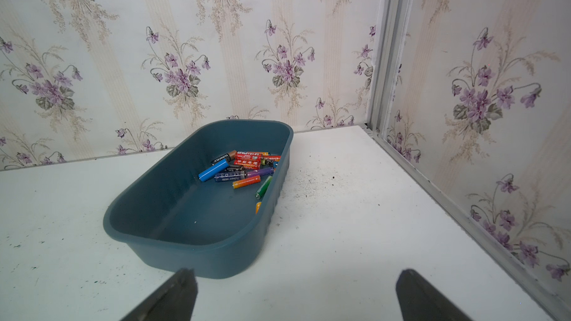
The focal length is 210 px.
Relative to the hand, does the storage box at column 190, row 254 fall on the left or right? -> Left.
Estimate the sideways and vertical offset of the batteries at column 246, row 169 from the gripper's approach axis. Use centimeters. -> Left: 7.6 centimeters, down: 8.6 centimeters.
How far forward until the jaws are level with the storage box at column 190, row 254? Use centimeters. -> About 6.5 centimeters.
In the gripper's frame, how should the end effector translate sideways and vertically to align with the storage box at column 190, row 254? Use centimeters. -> Left: 8.6 centimeters, down: 6.0 centimeters.
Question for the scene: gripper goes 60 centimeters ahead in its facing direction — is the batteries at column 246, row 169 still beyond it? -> Nope.
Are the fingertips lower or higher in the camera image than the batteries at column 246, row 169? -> Lower.
